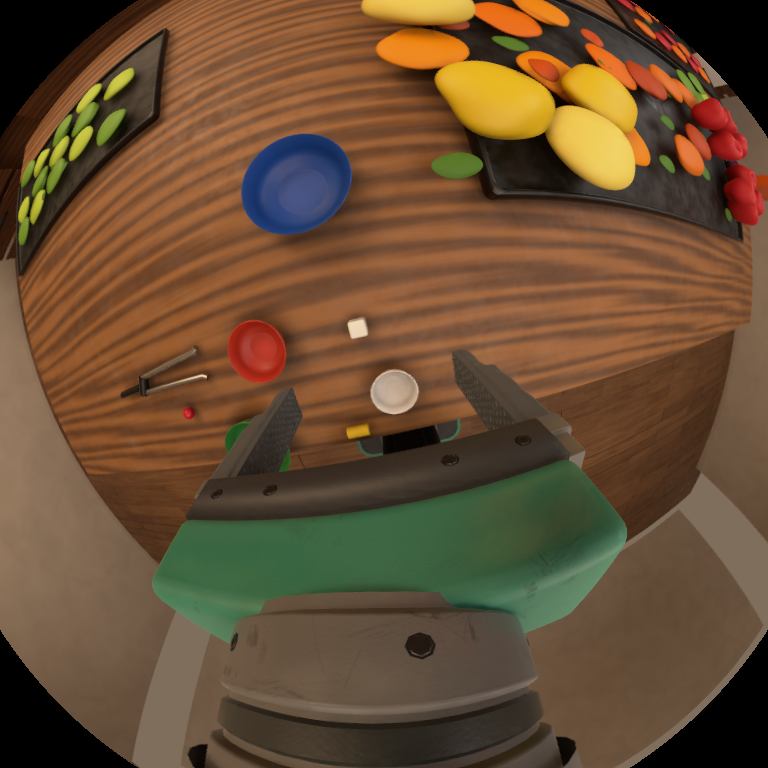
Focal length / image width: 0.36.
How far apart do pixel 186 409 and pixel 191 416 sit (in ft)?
0.07

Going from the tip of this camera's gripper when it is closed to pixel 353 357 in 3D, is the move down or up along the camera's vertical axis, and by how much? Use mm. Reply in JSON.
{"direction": "up", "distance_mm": 50}

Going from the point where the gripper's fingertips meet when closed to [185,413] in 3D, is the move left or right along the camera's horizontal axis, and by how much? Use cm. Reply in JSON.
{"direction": "left", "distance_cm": 43.9}

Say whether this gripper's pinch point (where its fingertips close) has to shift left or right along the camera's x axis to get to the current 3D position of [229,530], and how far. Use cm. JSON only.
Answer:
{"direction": "left", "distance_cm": 3.2}

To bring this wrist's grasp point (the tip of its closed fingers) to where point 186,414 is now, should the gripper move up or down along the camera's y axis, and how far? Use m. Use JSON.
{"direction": "down", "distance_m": 0.068}

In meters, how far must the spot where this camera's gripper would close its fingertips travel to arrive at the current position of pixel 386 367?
0.33

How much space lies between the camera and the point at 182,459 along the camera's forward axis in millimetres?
588

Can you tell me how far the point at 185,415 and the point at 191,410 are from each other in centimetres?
1.9

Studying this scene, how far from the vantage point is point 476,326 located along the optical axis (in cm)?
48.8

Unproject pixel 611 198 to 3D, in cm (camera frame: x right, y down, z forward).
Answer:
(47.6, -38.8, 33.8)

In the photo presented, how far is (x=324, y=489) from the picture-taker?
67 millimetres

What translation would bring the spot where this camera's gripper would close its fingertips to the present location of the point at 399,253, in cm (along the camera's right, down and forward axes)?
(3.3, -22.4, 24.8)

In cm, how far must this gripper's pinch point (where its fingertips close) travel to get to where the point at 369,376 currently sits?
33.4

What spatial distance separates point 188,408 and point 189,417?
0.067 ft

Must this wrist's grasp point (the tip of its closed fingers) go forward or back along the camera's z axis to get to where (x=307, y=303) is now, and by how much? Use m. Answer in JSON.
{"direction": "forward", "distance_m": 0.275}

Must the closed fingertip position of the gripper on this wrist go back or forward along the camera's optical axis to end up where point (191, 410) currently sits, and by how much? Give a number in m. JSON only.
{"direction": "forward", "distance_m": 0.328}

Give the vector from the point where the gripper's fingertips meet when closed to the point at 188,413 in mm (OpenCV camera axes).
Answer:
(-432, 65, 321)

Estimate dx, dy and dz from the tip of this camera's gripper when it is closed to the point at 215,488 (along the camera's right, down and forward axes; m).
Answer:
(-0.048, 0.033, -0.112)

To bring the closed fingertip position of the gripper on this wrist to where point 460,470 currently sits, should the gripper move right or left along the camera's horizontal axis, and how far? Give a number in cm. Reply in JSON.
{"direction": "right", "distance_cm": 2.5}

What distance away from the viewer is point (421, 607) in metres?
0.03
